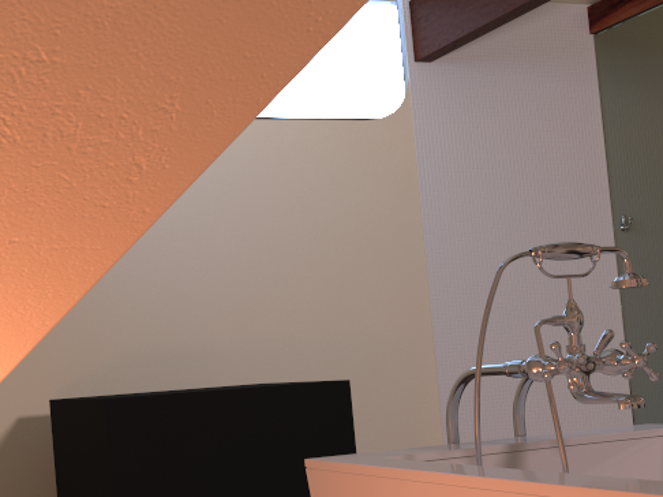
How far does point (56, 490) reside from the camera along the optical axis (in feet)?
14.6

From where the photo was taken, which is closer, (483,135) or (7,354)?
(7,354)

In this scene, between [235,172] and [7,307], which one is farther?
[235,172]

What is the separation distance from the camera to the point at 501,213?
5.84 metres

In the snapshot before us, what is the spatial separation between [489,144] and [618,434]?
3.60 meters

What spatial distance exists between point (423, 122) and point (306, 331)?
3.82 ft

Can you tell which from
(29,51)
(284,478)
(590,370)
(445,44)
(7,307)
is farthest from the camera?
(445,44)

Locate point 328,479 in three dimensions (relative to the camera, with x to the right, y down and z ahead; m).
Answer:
(-0.01, 0.41, 2.15)

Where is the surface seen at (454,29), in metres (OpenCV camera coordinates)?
(0.54, -0.96, 5.45)

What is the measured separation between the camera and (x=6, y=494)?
4.67 metres

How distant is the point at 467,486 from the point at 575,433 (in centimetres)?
76

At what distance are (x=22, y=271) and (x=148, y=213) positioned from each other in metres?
0.14

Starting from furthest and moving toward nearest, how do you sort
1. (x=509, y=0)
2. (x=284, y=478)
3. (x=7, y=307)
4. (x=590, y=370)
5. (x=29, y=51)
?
(x=509, y=0) → (x=284, y=478) → (x=590, y=370) → (x=7, y=307) → (x=29, y=51)

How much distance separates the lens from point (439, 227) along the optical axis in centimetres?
568

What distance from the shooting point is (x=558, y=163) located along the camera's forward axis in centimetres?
602

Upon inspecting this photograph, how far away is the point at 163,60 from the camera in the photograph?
1.03 meters

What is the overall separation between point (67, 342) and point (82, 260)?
373 centimetres

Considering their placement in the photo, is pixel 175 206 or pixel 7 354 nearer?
pixel 7 354

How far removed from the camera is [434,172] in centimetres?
571

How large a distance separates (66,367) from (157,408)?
1.13m

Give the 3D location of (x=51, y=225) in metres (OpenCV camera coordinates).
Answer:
(-0.27, -0.02, 1.16)

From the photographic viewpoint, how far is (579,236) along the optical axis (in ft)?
19.7

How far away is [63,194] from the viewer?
1.13 metres
